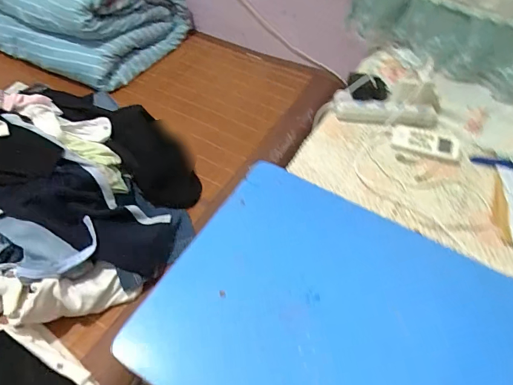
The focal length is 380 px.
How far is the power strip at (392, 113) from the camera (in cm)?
80.3
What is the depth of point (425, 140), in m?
0.769
